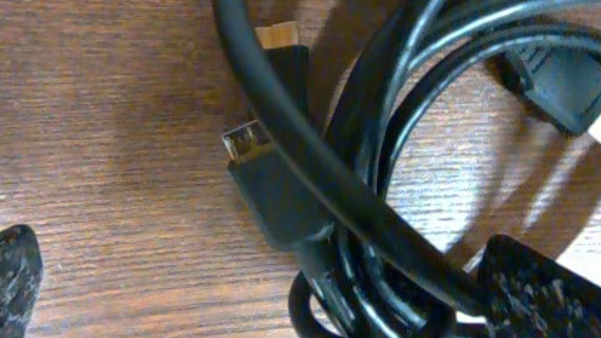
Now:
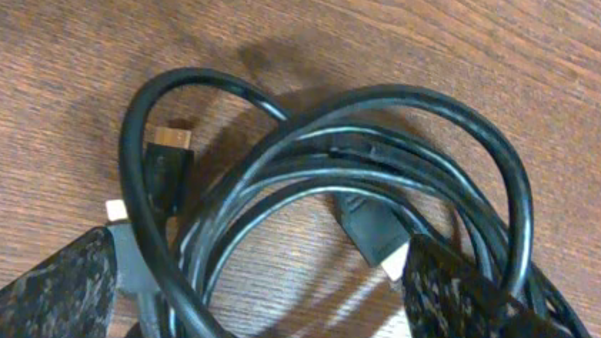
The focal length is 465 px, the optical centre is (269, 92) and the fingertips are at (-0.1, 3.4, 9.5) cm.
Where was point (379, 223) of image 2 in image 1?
[573, 78]
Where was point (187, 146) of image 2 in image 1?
[297, 42]
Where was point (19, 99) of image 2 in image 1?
[69, 44]
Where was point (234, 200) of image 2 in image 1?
[401, 79]
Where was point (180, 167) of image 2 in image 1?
[298, 71]
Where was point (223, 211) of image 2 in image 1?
[390, 98]
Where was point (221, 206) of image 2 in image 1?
[388, 91]
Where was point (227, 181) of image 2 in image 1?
[376, 63]
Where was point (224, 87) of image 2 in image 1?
out of view
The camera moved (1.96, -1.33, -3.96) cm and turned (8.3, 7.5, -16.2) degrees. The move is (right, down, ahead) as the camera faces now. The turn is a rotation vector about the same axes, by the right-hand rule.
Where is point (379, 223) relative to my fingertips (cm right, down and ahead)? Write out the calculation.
Match in image 1: (573, 78)
Lens distortion: small
Without the rotation = (573, 78) rotated by (-8.3, -7.5, 16.2) degrees = (481, 216)
Parallax in x = 481 - 379 = 102 px
Pixels from centre = 481 - 269 = 212 px
Depth = (focal length * move right - pixels from centre * move ahead) / parallax = (465 * 1.96 - 212 * (-3.96)) / 102 = (911.4 - (-839.52)) / 102 = 1750.92 / 102 = 17.2 cm
Right of the camera = (x - centre x) * depth / focal length = (379 - 269) * 17.2 / 465 = 4.1 cm
Down from the camera = (y - centre y) * depth / focal length = (223 - 92) * 17.2 / 465 = 4.8 cm
Offset = (right, down, depth) - fingertips = (4.1, 4.8, 17.2) - (-0.1, 3.4, 9.5) = (4.2, 1.4, 7.7) cm
Is that point where the fingertips would close? no
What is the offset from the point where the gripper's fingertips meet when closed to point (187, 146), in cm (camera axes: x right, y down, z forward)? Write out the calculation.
Match in image 1: (297, 42)
Lens distortion: small
Without the rotation = (297, 42) rotated by (-8.3, -7.5, 16.2) degrees = (240, 110)
Parallax in x = 240 - 187 = 53 px
Pixels from centre = 240 - 269 = -29 px
Depth = (focal length * move right - pixels from centre * move ahead) / parallax = (465 * 1.96 - (-29) * (-3.96)) / 53 = (911.4 - 114.84) / 53 = 796.56 / 53 = 15.0 cm
Right of the camera = (x - centre x) * depth / focal length = (187 - 269) * 15.0 / 465 = -2.6 cm
Down from the camera = (y - centre y) * depth / focal length = (146 - 92) * 15.0 / 465 = 1.7 cm
Offset = (right, down, depth) - fingertips = (-2.6, 1.7, 15.0) - (-0.1, 3.4, 9.5) = (-2.5, -1.7, 5.5) cm
Is that point where the fingertips would close? no
